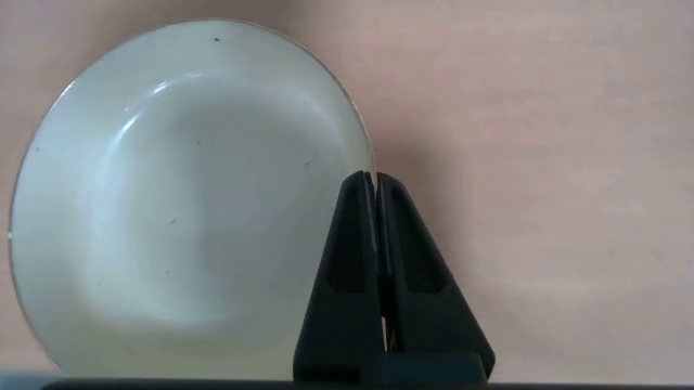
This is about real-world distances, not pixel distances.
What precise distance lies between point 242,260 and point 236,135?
6.1 cm

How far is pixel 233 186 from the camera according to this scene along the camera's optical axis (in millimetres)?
176

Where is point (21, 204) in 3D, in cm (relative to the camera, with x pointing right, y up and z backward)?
(-14.8, -0.5, -16.2)

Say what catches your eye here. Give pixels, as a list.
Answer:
- light wooden countertop (543, 152)

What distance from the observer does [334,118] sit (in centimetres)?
15.5

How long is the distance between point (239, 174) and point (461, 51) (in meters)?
0.114

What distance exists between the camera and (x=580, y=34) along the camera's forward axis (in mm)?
132

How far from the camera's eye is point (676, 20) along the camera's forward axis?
127 millimetres

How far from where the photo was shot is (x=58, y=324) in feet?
0.527

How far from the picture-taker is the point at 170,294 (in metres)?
0.176

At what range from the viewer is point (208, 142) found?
17.7cm

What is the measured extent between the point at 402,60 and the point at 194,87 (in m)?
0.101

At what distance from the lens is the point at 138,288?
0.176 metres

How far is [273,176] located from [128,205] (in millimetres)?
78

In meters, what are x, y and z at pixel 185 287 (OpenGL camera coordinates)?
(-0.079, -0.046, -0.176)
